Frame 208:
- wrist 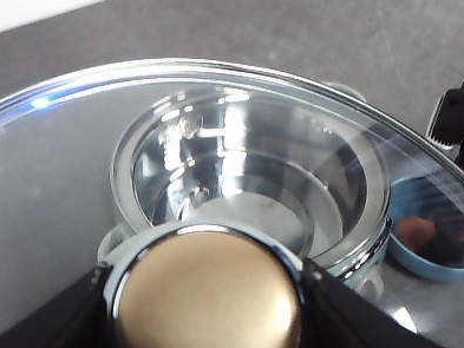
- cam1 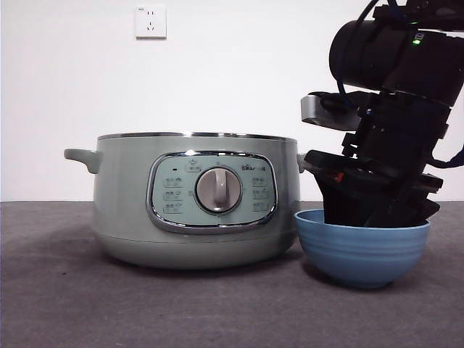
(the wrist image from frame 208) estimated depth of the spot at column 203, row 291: 10.3 centimeters.
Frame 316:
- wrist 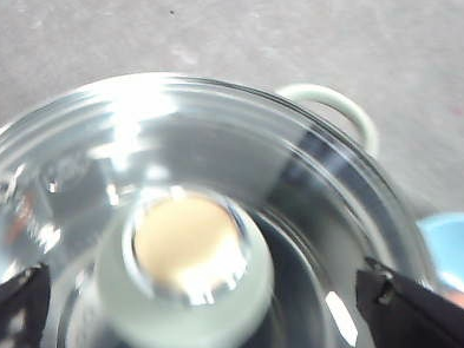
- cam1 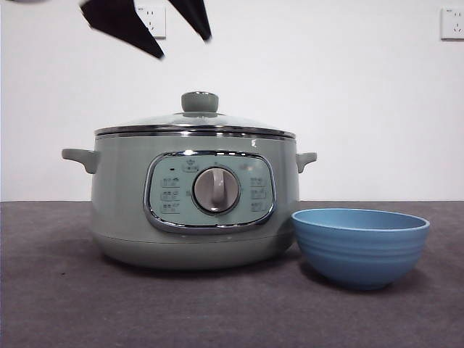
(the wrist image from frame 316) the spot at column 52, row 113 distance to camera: 27.6 centimeters.
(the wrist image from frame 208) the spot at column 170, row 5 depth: 88.4 centimeters.
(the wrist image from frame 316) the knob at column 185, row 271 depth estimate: 18.9 centimeters.
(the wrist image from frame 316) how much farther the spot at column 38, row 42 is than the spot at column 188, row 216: 27.7 centimeters.
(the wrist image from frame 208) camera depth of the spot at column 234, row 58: 78.3 centimeters.
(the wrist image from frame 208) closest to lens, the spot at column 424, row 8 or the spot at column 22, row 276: The spot at column 22, row 276.
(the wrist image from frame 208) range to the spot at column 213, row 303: 10.2 centimeters.
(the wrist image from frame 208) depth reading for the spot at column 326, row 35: 82.1 centimeters.
